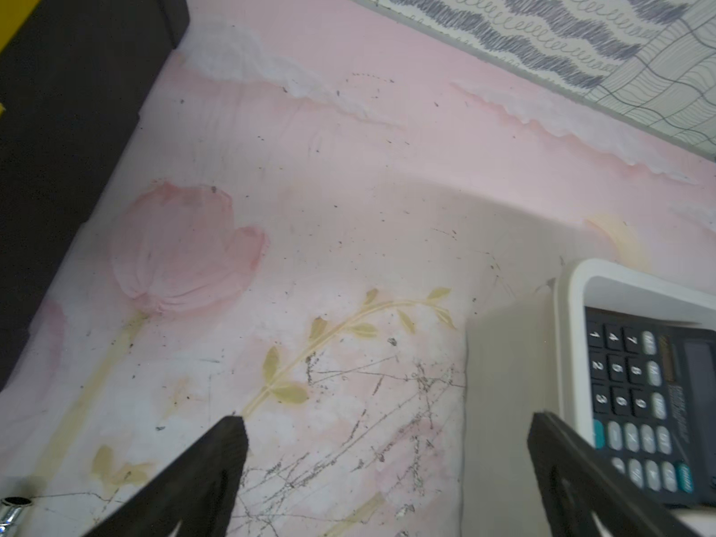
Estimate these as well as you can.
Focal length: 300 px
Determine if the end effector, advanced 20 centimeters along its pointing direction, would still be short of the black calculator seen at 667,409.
no
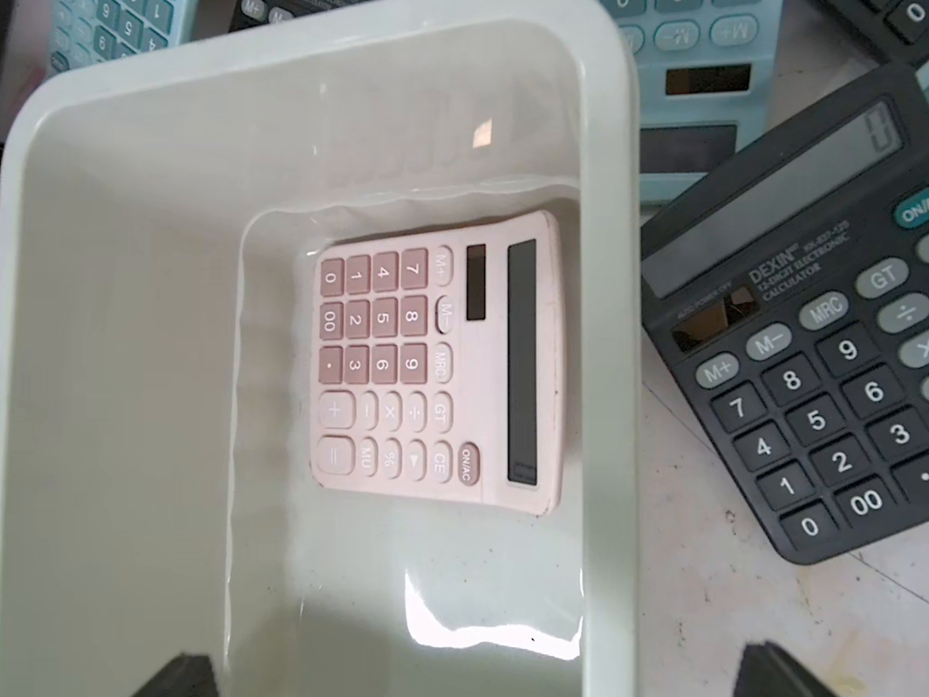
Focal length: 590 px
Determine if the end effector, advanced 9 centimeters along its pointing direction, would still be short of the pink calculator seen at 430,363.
yes
